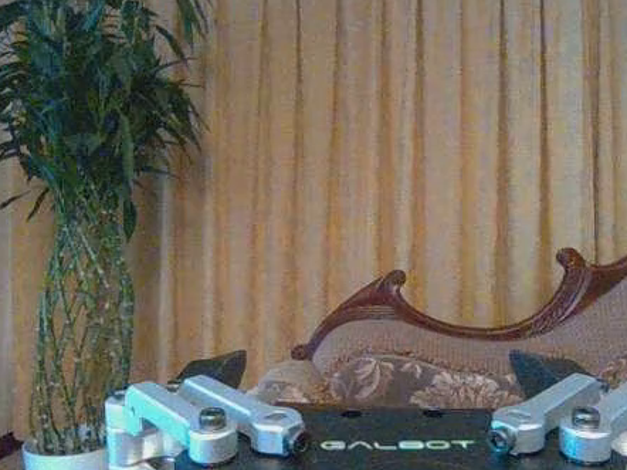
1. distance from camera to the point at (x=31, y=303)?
Maybe 261 cm.
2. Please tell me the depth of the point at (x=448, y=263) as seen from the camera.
Close to 232 cm.
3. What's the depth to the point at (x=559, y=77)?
221 cm.
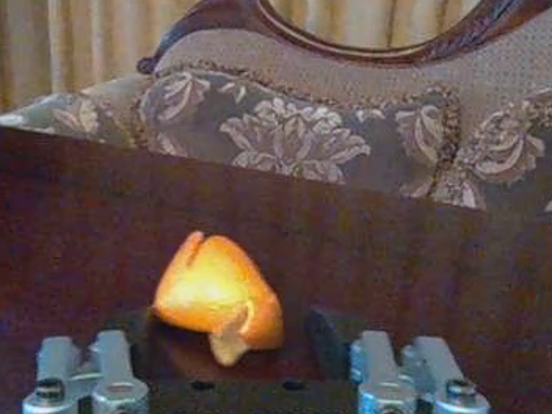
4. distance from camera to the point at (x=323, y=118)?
Maybe 134 cm.
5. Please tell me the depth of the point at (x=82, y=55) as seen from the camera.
Close to 240 cm.
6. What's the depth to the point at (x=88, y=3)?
231 cm.
